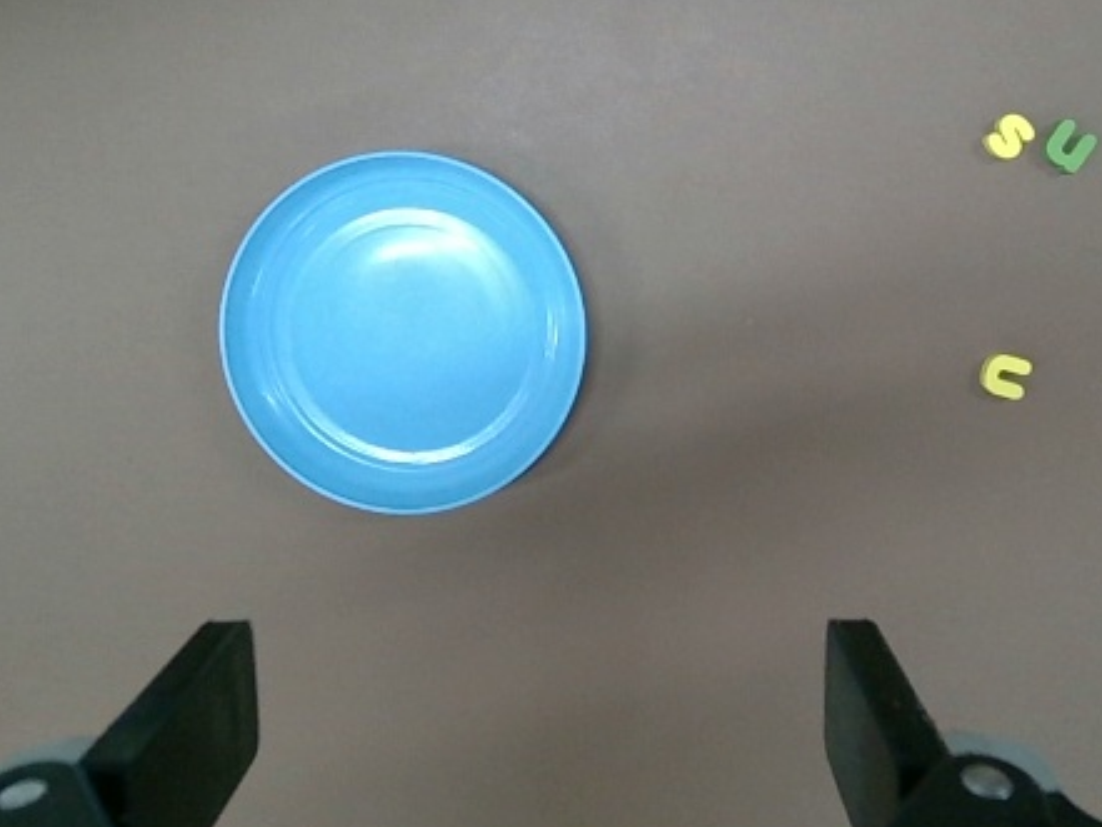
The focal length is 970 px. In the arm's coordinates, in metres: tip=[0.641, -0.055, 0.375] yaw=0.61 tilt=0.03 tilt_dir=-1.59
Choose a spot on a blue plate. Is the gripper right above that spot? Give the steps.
Blue plate: pixel (401, 308)
Where the gripper would land: (598, 311)
Error right in the picture ≈ -0.110 m
Error up in the picture ≈ 0.004 m
Picture right, in the arm's axes = (cos(yaw), sin(yaw)) = (cos(0.61), sin(0.61)) = (0.820, 0.573)
Picture up, in the arm's axes = (-sin(yaw), cos(yaw)) = (-0.573, 0.820)
Move = error right × picture right + error up × picture up = -0.110 × (0.820, 0.573) + 0.004 × (-0.573, 0.820) = (-0.092, -0.060) m
New position = tip + move = (0.641, -0.055) + (-0.092, -0.060) = (0.549, -0.115) m
Distance to move = √((-0.092)² + (-0.060)²) = 0.110 m
Lined up (within 0.02 m)? 0.110 ≥ 0.02, so no
